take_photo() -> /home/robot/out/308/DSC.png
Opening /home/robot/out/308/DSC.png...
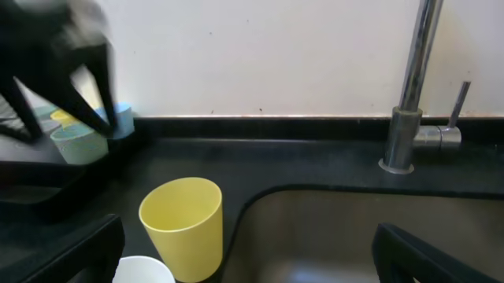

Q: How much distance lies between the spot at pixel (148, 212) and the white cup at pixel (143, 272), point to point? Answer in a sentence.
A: I get 0.063m.
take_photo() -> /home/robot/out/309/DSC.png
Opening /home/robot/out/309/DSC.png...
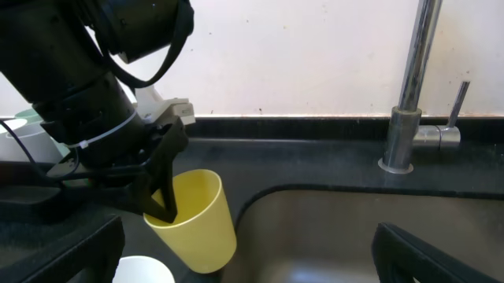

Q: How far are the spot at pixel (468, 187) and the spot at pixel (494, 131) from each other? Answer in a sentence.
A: They're about 0.167m apart.
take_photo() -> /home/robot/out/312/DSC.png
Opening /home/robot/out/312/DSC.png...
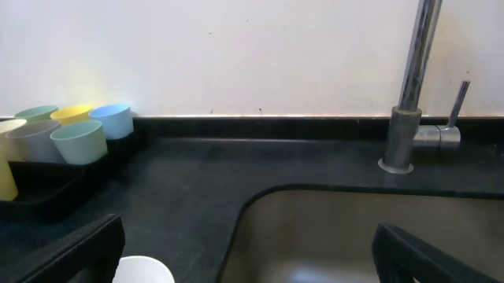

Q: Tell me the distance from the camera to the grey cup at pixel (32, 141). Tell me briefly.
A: Roughly 0.415m.
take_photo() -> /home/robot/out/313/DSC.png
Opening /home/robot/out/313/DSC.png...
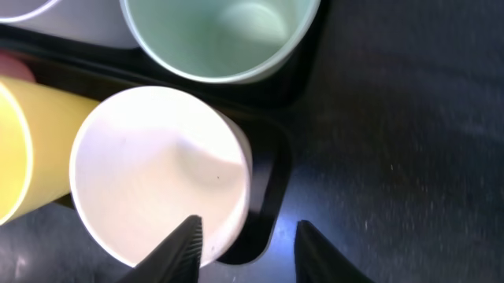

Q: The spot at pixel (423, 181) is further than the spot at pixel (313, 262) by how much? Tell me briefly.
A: Estimated 0.093m.
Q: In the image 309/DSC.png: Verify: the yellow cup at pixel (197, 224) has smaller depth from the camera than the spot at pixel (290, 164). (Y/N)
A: Y.
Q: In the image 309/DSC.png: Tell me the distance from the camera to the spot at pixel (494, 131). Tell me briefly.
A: Around 0.428m.
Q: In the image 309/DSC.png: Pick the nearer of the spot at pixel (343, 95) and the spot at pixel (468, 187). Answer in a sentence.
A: The spot at pixel (468, 187) is the nearer one.
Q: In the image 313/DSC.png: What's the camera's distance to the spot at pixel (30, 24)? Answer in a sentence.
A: I'd say 0.120m.
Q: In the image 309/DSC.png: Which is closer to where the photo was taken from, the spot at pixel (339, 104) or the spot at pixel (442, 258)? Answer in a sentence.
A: It looks like the spot at pixel (442, 258) is nearer.
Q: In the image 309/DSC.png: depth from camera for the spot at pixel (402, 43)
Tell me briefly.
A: 0.424m or so.
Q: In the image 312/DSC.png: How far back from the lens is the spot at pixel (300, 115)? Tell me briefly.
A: Looks like 0.502m.
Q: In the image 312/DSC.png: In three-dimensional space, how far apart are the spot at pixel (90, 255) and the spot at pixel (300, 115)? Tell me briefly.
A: Roughly 0.459m.
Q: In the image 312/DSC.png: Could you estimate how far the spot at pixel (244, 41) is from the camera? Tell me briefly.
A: Somewhere near 0.469m.
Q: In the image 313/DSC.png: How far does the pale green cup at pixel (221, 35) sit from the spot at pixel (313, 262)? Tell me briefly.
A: Somewhere around 0.157m.
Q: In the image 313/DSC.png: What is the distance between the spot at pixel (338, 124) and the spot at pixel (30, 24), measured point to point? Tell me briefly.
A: Looks like 0.177m.
